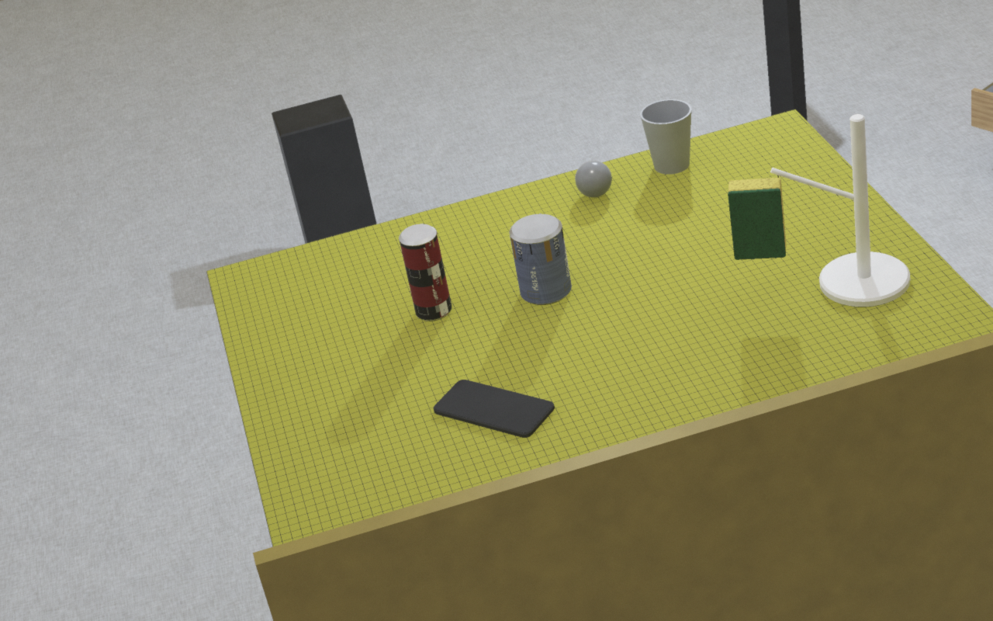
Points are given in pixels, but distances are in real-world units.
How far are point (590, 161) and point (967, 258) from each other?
4.503 feet

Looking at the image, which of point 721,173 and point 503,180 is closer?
point 721,173

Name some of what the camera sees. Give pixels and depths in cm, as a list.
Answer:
- phone [494,408]: 219.2 cm
- ball [593,178]: 257.5 cm

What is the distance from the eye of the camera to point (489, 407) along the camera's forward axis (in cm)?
219.5

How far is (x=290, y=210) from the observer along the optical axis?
14.088ft

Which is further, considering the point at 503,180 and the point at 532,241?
the point at 503,180

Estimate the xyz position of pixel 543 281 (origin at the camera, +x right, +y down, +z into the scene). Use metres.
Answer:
(0.065, -0.041, 2.361)

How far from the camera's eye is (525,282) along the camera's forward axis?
237.4 centimetres

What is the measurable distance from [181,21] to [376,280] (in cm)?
317.2

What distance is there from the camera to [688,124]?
8.513 ft

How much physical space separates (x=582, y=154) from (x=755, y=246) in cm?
205.9

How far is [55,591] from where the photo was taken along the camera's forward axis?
3210 mm

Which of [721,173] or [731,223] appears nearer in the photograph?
[731,223]

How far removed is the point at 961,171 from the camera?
3.944 meters

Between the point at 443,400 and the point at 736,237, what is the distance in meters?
0.448

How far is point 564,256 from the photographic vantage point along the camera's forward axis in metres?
2.365

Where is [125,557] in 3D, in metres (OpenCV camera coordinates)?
(-0.715, 0.476, 3.261)

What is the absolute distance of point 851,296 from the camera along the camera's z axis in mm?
2263
